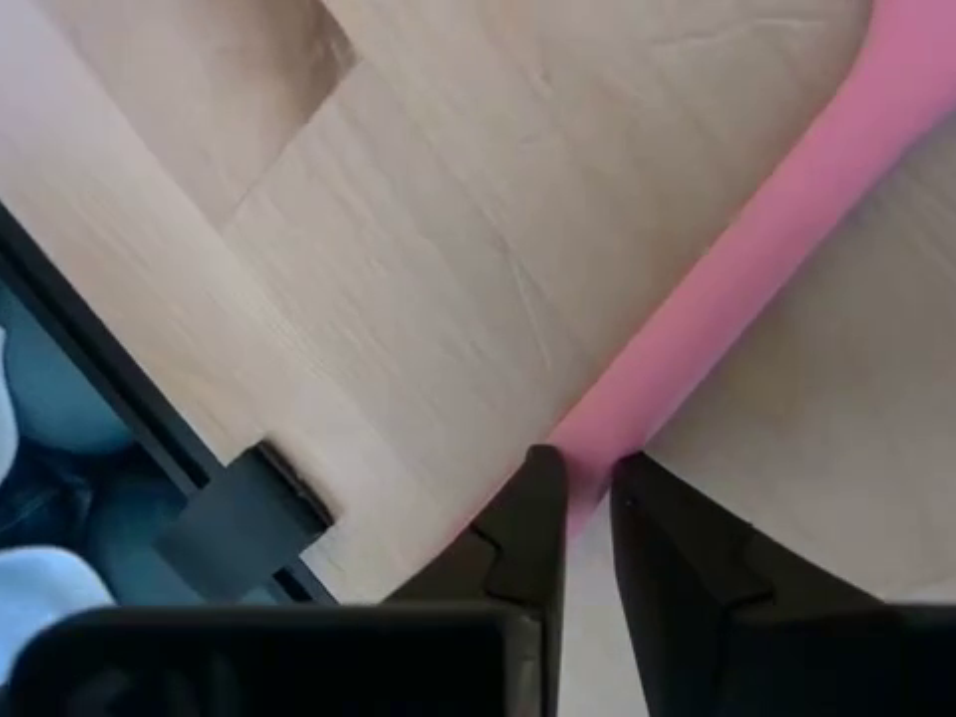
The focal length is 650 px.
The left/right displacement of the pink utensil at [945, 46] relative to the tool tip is 3.9 cm right.
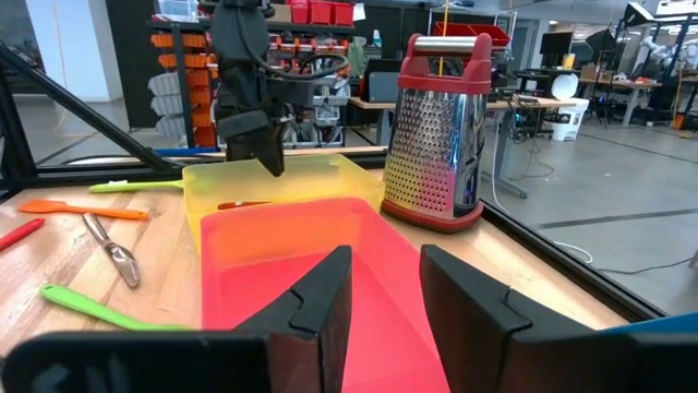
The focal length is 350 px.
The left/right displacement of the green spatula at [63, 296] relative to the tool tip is 29.7 cm left.
